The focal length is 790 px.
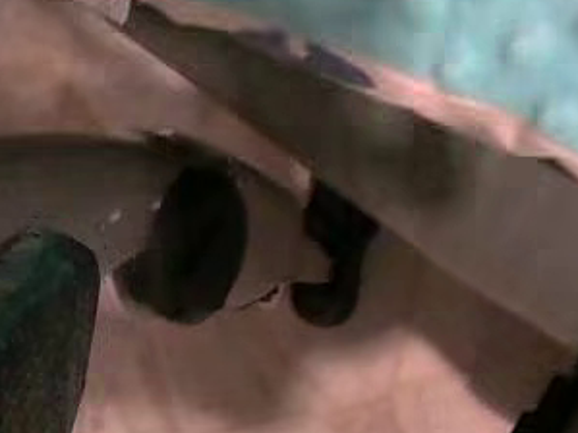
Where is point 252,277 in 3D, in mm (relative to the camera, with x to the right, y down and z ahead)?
(-20, 34, 439)

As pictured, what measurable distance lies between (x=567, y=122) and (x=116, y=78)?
0.751 m

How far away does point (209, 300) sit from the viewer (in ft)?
1.209

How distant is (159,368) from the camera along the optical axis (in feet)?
2.763

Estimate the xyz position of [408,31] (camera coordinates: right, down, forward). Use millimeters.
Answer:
(24, -36, 155)

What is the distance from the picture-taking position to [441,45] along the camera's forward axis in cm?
15.2

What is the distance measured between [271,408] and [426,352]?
0.171m

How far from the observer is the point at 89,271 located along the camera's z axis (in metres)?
0.099

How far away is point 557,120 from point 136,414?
779mm

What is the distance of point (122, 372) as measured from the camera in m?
0.864

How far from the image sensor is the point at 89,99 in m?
0.865

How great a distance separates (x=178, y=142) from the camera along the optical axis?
0.371 metres

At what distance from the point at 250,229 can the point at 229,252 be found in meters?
0.031

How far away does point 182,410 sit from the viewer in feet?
2.727

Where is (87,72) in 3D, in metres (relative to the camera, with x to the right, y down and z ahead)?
(-0.219, -0.156, 0.865)

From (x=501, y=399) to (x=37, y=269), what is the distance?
2.143 feet

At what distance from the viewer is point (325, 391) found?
0.760 m
